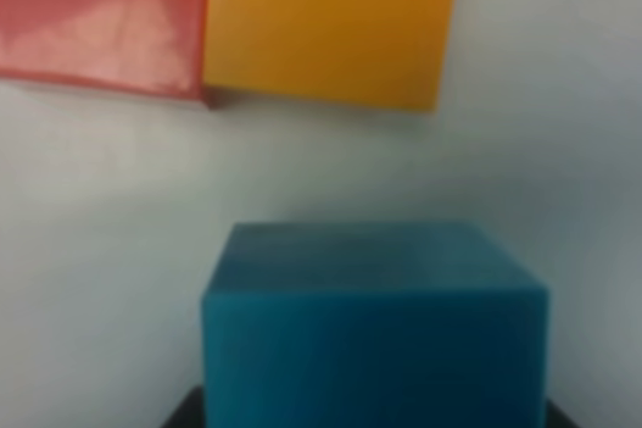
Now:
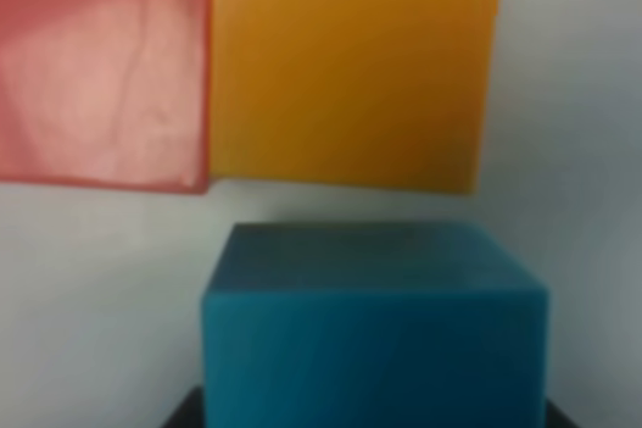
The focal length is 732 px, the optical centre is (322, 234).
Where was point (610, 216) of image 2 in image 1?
[561, 160]
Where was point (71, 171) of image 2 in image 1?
[79, 69]
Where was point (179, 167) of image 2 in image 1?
[176, 72]
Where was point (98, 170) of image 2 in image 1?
[103, 70]
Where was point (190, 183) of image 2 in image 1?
[186, 87]
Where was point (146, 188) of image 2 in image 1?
[146, 89]
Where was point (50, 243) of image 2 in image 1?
[49, 161]
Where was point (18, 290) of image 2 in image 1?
[18, 204]
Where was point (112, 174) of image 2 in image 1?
[116, 75]
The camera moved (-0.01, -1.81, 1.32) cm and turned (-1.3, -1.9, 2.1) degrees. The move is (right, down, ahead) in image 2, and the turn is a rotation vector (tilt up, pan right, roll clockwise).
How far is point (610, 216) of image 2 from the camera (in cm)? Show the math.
Match in image 1: (561, 160)
Lens distortion: small
Without the rotation = (561, 160) rotated by (1.3, 1.9, -2.1) degrees = (586, 133)
Disparity in y = 133 - 216 = -83 px
Pixels from centre = 133 - 234 = -101 px
Depth = (focal length * move down - pixels from centre * move ahead) / disparity = (732 * (-1.81) - (-101) * 1.32) / (-83) = (-1324.92 - (-133.32)) / (-83) = -1191.6 / (-83) = 14.4 cm
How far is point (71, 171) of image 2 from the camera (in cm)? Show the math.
Match in image 1: (79, 69)
Lens distortion: small
Without the rotation = (79, 69) rotated by (1.3, 1.9, -2.1) degrees = (98, 62)
Disparity in y = 62 - 171 = -109 px
Pixels from centre = 62 - 234 = -172 px
Depth = (focal length * move down - pixels from centre * move ahead) / disparity = (732 * (-1.81) - (-172) * 1.32) / (-109) = (-1324.92 - (-227.04)) / (-109) = -1097.88 / (-109) = 10.1 cm
